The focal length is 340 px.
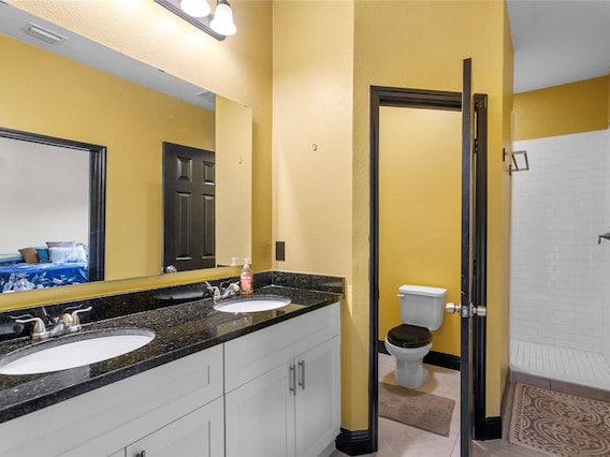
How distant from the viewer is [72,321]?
1.19 meters

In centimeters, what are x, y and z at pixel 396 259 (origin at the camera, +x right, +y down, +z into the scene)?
(87, 29, 321)

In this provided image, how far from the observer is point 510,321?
10.7 feet

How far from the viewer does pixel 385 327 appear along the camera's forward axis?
10.9 feet

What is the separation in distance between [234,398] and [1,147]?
117cm

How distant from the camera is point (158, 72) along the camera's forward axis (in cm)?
157

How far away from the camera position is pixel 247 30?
2016mm

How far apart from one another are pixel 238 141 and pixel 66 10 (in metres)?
0.92

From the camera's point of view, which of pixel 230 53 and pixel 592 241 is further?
pixel 592 241

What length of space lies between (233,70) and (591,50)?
282 centimetres

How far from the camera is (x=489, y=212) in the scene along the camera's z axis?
2.06 m

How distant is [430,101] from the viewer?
1937mm

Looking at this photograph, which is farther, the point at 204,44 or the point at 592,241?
the point at 592,241

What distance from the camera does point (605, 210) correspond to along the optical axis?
2962 millimetres

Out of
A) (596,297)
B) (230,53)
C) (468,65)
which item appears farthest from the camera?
(596,297)

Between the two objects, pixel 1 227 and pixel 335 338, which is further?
pixel 335 338

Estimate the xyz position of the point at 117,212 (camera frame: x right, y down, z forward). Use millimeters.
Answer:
(-788, -65, 1425)

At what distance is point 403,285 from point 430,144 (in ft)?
4.33

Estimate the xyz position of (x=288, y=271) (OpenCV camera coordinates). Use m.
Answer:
(-0.10, 0.27, 2.12)

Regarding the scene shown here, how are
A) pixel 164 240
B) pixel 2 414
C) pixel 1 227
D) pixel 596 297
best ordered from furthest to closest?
pixel 596 297, pixel 164 240, pixel 1 227, pixel 2 414

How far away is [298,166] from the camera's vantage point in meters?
2.08

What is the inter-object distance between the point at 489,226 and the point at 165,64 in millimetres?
1984

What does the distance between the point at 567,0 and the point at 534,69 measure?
900mm
